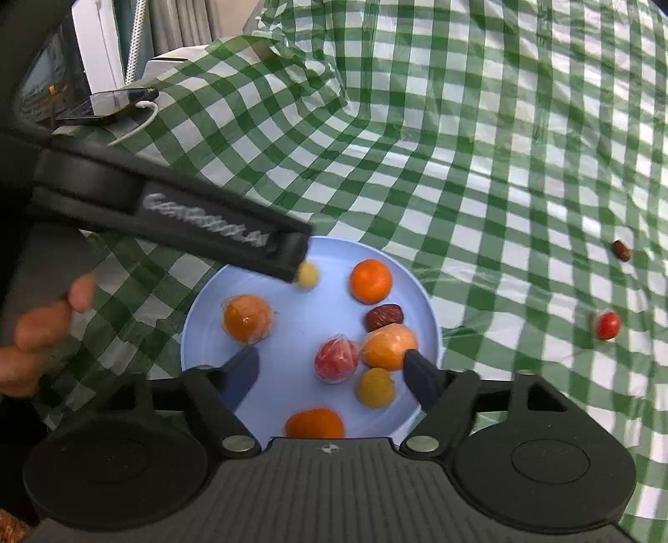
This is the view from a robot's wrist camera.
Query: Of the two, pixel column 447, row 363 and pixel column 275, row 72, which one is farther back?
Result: Pixel column 275, row 72.
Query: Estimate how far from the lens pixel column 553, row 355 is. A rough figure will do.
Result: About 221 millimetres.
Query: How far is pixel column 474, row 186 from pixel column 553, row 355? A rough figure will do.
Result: About 248 millimetres.
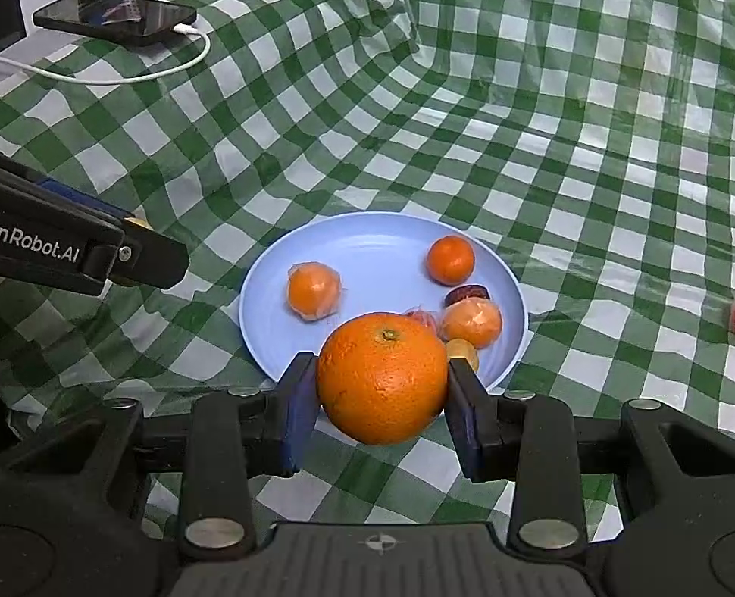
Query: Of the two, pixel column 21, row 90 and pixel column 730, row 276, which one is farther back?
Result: Pixel column 730, row 276.
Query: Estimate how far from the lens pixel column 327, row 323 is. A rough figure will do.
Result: About 398 millimetres.
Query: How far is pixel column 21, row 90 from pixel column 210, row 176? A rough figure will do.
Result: About 173 millimetres.
